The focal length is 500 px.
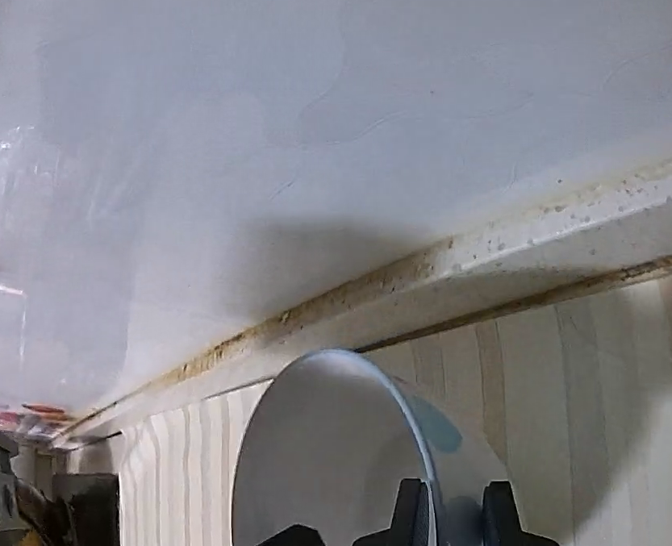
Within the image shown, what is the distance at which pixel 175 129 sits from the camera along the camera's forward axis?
12.5 cm

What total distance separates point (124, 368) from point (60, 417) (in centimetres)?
35.1

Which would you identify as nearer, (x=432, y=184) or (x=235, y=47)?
(x=235, y=47)

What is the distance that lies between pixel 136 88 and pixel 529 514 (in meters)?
0.186

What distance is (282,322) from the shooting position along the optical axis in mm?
248

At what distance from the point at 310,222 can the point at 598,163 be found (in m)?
0.094

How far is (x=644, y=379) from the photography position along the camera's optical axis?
0.142 meters

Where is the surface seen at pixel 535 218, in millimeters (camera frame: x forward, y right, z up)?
(151, 63, 19)

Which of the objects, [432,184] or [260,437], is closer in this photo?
[432,184]

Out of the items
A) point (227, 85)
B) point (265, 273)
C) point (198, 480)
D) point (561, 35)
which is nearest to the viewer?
point (561, 35)

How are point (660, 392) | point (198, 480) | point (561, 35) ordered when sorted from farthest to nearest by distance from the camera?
point (198, 480) > point (660, 392) > point (561, 35)

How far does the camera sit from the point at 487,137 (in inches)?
4.91

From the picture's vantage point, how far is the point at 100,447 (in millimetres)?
680

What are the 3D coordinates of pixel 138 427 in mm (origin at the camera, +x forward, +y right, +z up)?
(521, -233, -161)

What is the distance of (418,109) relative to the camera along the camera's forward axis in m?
0.117

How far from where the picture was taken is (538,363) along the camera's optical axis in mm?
176

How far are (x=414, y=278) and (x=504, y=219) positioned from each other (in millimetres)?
43

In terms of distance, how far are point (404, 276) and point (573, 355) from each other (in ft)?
0.232

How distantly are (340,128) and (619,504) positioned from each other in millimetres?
147

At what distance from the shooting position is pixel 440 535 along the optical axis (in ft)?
0.298

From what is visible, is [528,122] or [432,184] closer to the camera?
[528,122]

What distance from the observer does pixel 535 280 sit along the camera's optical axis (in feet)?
0.572

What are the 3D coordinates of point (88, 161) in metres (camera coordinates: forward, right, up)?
(0.135, -0.075, 0.036)
